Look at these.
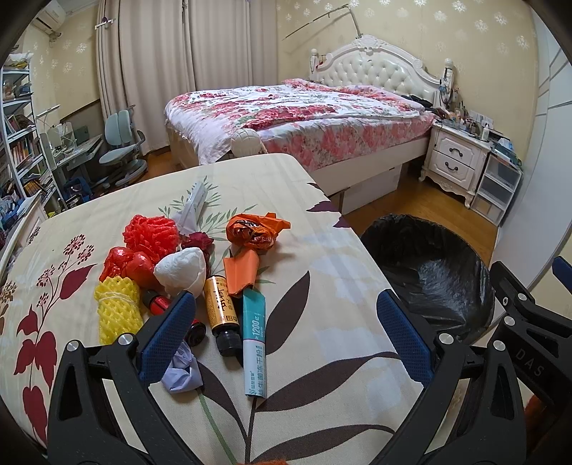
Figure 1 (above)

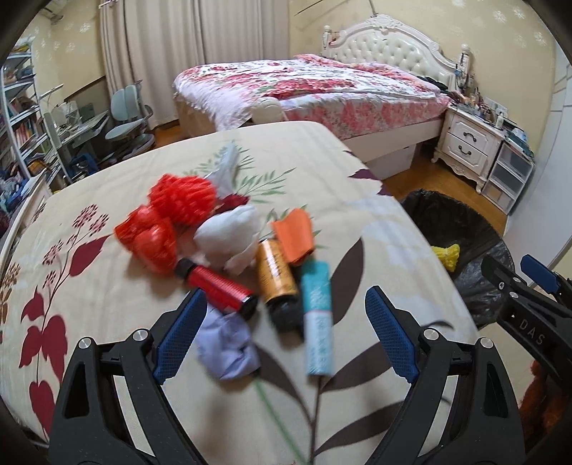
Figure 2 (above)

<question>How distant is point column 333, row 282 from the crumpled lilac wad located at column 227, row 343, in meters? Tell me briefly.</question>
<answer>Around 0.09 m, point to point.</answer>
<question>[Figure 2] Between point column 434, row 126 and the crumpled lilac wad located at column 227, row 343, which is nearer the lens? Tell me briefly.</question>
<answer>Going with the crumpled lilac wad located at column 227, row 343.</answer>
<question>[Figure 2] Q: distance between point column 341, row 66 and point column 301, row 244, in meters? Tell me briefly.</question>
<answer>approx 2.15 m</answer>
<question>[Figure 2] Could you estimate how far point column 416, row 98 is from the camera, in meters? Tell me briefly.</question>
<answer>Point column 416, row 98 sits about 0.97 m away.</answer>
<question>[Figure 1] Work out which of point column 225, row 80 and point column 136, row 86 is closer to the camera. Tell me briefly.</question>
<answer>Point column 136, row 86, by the look of it.</answer>
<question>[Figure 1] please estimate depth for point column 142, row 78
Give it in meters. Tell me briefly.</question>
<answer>Depth: 1.71 m.</answer>
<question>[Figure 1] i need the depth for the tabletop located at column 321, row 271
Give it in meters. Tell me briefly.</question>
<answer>Looks like 0.22 m.</answer>
